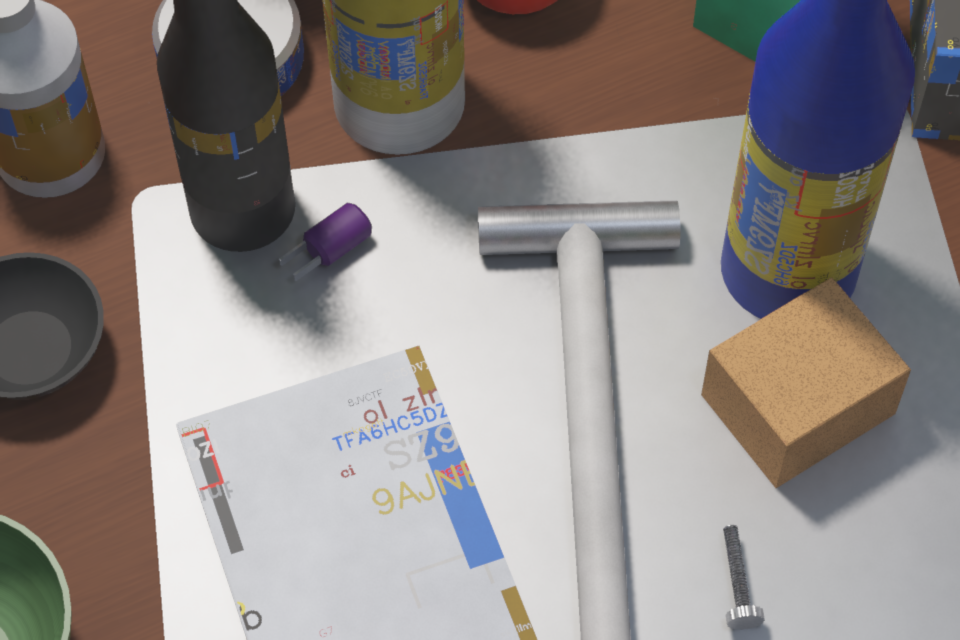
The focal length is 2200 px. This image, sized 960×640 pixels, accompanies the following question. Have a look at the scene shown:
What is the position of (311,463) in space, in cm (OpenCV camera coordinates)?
(-8.8, 7.5, 114.3)

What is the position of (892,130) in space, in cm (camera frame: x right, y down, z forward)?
(19.8, -9.1, 105.4)

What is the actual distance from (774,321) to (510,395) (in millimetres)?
147

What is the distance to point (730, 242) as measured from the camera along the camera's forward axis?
117.6 cm

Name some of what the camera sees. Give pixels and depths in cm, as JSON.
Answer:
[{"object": "box", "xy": [804, 381], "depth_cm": 112.1}, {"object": "plug", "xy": [332, 238], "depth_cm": 120.2}]

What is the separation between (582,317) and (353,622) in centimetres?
20.5

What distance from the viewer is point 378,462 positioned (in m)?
1.14

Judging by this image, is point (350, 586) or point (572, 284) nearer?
point (350, 586)

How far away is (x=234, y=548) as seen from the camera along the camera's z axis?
1120mm

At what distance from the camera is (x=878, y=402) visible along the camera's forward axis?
1136 mm

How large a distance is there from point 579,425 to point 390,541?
11.5 centimetres

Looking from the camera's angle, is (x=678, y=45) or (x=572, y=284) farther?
(x=678, y=45)

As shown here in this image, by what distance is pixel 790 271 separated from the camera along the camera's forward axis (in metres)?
1.15

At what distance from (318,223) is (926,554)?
37.2cm

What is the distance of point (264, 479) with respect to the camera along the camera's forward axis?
1.14 metres

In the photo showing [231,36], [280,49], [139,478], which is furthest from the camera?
[280,49]

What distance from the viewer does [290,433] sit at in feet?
3.78

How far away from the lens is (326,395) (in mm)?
1163
